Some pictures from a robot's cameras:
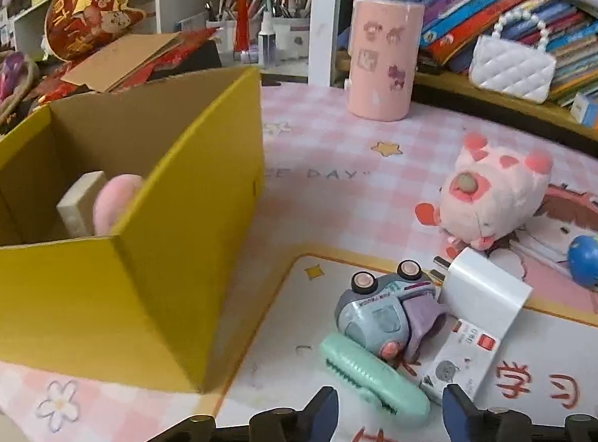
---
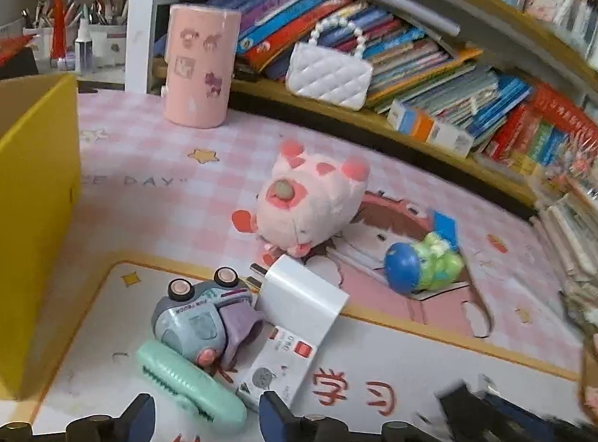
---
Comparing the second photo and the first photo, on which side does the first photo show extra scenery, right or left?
Left.
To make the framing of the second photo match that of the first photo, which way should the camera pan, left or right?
Left.
